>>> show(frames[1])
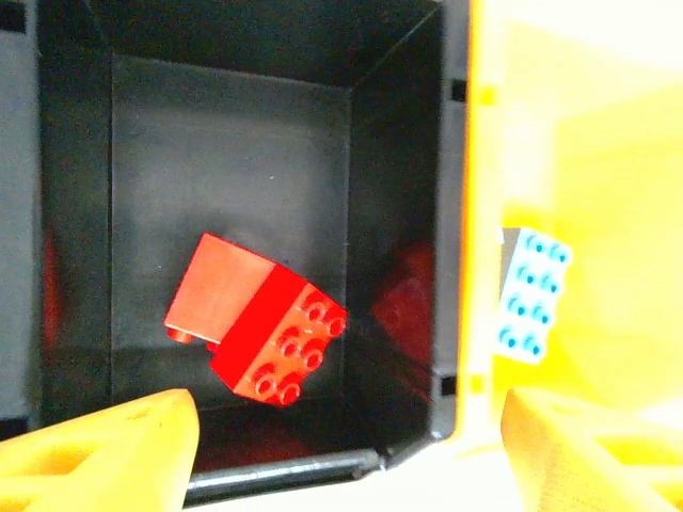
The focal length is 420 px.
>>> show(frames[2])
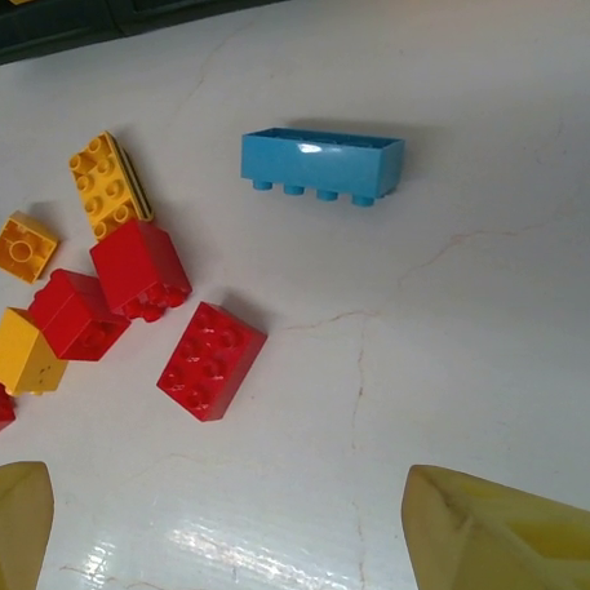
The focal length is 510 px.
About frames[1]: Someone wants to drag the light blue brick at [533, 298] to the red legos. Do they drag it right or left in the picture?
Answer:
left
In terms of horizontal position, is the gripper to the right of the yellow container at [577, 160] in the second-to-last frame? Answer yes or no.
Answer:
no
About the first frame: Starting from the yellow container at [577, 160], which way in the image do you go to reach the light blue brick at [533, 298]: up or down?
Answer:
down
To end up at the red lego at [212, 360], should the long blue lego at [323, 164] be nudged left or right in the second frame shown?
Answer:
left
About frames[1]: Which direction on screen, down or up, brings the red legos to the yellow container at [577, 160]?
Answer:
up
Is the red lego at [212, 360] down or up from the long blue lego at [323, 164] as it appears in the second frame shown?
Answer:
down
